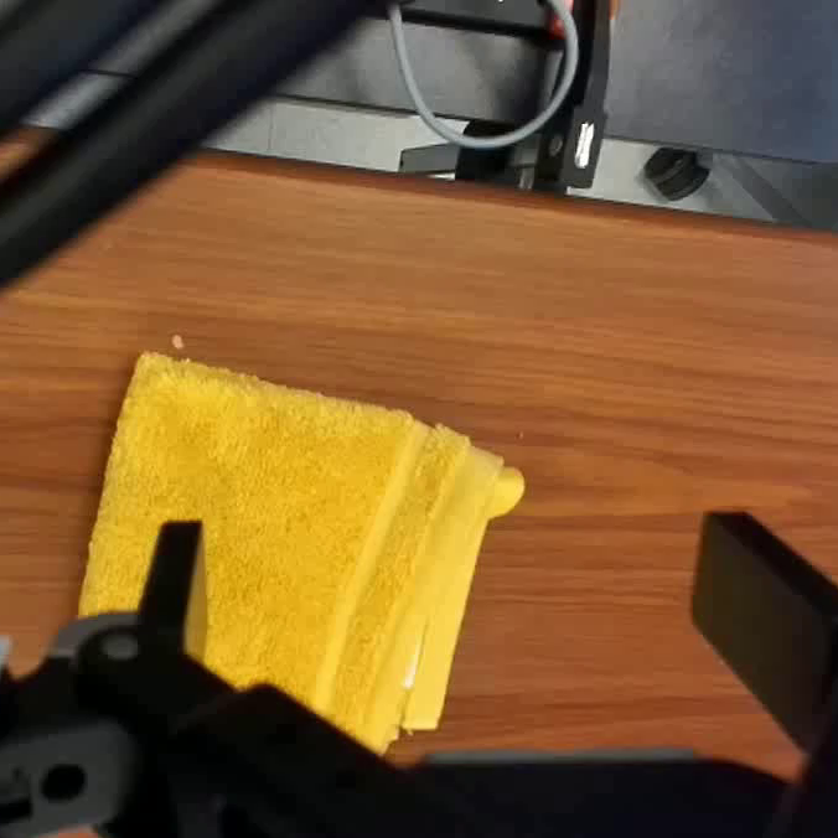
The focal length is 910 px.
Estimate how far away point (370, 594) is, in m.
0.421
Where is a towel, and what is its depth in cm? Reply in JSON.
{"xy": [272, 521], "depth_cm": 40.4}
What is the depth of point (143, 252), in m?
0.380
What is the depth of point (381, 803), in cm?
8.0
